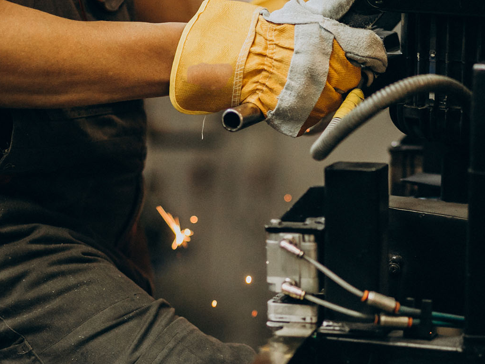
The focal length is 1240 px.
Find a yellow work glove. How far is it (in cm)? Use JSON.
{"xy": [275, 58], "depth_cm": 136.7}
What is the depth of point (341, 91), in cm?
138.8
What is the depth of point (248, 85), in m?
1.375
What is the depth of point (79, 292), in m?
1.435
